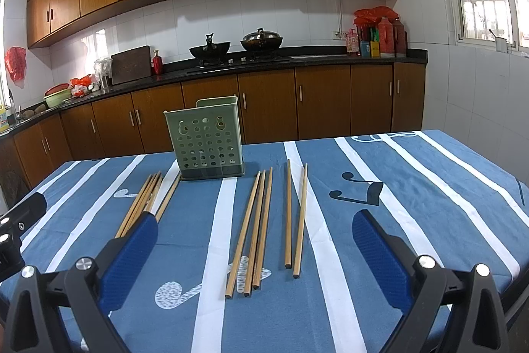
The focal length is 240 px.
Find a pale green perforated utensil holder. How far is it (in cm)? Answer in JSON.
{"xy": [206, 138], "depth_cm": 41.9}
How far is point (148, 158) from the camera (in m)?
0.569
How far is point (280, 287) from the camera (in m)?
0.218
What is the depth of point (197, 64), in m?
1.936
